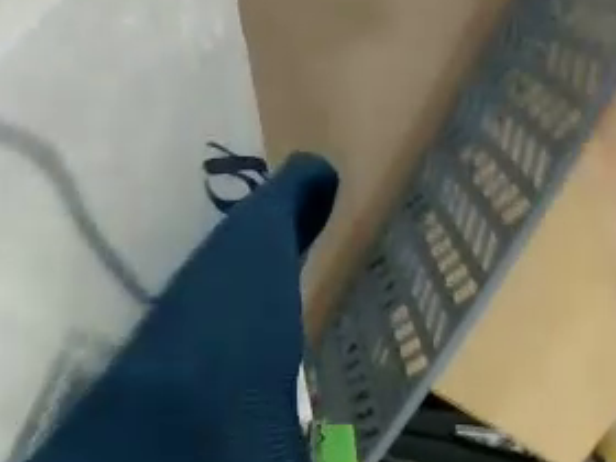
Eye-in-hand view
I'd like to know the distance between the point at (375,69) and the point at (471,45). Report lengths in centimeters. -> 4.8 cm
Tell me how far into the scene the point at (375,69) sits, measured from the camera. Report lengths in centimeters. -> 36.0 cm
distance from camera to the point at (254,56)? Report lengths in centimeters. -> 34.9 cm
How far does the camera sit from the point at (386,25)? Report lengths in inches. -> 13.8 in
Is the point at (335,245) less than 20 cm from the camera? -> No
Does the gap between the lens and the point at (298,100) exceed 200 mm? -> Yes
